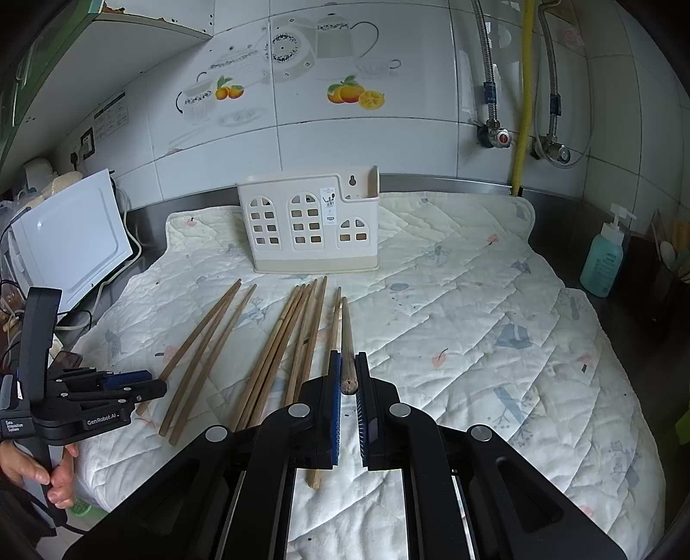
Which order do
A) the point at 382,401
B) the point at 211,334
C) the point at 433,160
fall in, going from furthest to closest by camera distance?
the point at 433,160
the point at 211,334
the point at 382,401

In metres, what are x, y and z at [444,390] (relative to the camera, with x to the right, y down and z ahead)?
(0.087, 0.084, 0.209)

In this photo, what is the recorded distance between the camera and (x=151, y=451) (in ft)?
0.519

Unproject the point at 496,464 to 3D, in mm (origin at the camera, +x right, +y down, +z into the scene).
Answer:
(36, 41, 46)

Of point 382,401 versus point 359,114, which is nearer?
point 382,401

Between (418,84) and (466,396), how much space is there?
1.555ft

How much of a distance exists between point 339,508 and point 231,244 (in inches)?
19.28

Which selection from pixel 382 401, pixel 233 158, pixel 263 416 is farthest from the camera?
pixel 233 158

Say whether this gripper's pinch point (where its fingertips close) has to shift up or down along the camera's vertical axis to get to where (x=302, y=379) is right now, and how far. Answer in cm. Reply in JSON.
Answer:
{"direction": "down", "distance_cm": 4.0}

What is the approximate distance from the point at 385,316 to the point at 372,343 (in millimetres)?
45

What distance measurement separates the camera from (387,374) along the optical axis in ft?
0.756

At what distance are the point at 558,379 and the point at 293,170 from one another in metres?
0.523

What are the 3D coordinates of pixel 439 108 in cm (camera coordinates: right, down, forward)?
(16.8, -32.4, 36.2)

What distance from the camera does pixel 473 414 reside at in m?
0.182

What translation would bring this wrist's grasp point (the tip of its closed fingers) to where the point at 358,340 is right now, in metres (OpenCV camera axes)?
(0.013, 0.012, 0.139)

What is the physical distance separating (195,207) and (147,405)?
44.4 centimetres

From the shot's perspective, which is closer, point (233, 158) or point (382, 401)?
point (382, 401)

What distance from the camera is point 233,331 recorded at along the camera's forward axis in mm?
289

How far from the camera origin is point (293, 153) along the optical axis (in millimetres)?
444

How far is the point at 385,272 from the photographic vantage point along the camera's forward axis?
0.377m

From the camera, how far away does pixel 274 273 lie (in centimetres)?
39.2

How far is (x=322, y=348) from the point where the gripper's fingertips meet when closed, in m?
0.136

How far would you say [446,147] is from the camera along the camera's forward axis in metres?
0.402

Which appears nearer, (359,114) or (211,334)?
(211,334)

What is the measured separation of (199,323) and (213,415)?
0.139 metres

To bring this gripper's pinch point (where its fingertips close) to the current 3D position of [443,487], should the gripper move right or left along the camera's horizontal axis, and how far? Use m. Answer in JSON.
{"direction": "right", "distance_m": 0.020}

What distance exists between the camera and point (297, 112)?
1.299 ft
